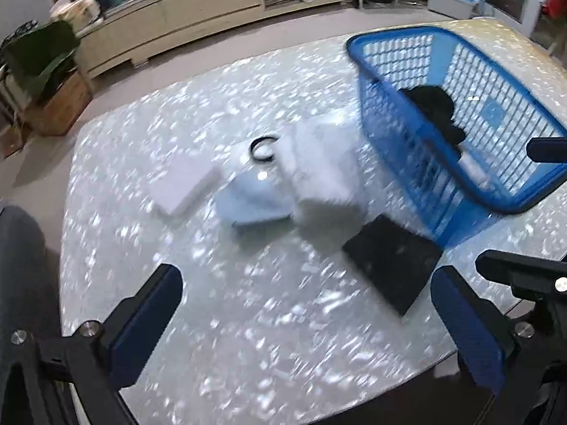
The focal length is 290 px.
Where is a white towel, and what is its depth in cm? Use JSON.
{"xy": [317, 158], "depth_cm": 34.4}
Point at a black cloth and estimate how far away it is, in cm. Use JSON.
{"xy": [396, 259], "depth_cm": 29.1}
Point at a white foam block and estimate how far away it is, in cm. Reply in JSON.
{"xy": [192, 177], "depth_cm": 36.0}
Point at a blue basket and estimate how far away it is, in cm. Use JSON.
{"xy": [498, 114], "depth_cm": 31.3}
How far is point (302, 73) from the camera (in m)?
0.509
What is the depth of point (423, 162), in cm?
26.4
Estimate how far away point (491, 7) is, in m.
1.590
